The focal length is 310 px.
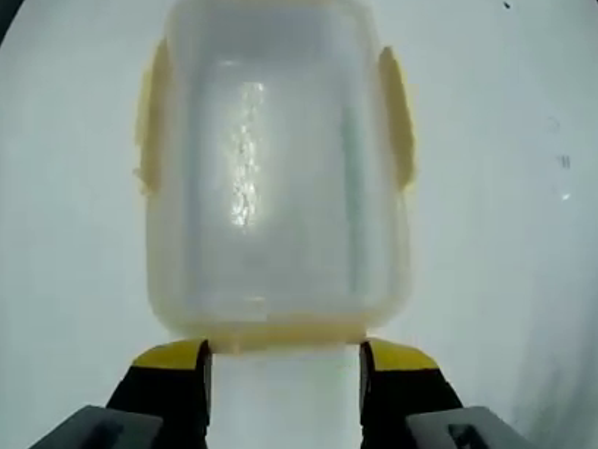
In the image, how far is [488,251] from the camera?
215mm

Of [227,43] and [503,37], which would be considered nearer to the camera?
[227,43]

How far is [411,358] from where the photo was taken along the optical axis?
0.305 feet

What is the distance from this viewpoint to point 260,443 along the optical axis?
17.7 cm

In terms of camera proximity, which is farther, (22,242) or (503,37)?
(503,37)

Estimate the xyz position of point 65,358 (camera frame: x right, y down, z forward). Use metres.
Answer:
(-0.165, 0.101, 0.161)

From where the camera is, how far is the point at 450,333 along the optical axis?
0.670 ft

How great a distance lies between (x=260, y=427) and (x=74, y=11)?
0.39m

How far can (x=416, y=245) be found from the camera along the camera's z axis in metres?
0.20

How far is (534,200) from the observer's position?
0.749ft

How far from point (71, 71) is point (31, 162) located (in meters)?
0.08

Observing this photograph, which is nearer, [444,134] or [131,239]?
[131,239]

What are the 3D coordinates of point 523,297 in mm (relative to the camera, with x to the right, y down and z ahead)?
(201, 67, 218)

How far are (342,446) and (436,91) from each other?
285 millimetres

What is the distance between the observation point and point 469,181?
0.713 ft

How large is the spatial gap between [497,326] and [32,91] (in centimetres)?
43.9

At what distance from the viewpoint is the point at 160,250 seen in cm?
17.2

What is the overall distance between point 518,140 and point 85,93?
0.38 m

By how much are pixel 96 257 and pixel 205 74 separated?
140 millimetres

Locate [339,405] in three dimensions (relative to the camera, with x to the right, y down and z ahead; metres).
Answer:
(0.030, 0.126, 0.188)

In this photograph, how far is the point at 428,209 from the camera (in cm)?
20.9
